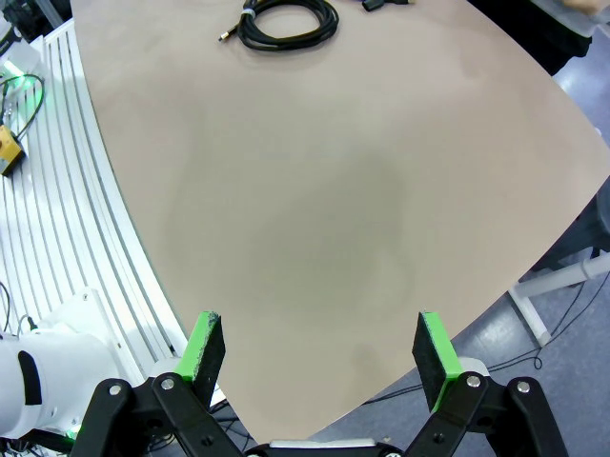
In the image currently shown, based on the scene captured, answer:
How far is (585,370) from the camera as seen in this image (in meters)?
1.04

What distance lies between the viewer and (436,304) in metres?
0.30

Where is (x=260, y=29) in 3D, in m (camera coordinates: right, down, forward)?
(-0.064, -0.281, 0.411)

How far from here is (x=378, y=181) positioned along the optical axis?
34.0 centimetres

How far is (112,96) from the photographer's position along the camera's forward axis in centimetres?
38.6

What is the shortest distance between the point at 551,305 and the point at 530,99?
1.13 metres

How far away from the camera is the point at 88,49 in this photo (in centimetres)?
42.4

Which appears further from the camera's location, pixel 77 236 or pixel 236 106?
pixel 77 236

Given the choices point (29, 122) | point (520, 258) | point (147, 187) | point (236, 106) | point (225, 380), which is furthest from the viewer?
point (29, 122)

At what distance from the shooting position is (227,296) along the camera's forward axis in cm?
30.9

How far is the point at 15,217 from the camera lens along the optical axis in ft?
1.65

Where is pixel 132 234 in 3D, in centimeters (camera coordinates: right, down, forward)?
(-27.0, 0.0, 48.3)

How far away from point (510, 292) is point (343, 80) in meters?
1.12

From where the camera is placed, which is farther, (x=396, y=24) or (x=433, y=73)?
(x=396, y=24)

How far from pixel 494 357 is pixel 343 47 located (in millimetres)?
1183

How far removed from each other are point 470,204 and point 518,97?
0.640ft

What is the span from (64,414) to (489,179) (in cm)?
56.0

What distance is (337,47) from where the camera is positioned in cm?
39.8

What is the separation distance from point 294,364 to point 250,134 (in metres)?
0.24

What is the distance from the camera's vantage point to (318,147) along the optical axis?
353 mm

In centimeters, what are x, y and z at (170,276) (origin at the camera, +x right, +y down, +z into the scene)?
(-13.3, 4.0, 31.5)

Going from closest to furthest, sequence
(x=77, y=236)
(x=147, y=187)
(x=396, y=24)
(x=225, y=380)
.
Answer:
(x=225, y=380) → (x=147, y=187) → (x=396, y=24) → (x=77, y=236)

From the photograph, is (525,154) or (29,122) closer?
(525,154)
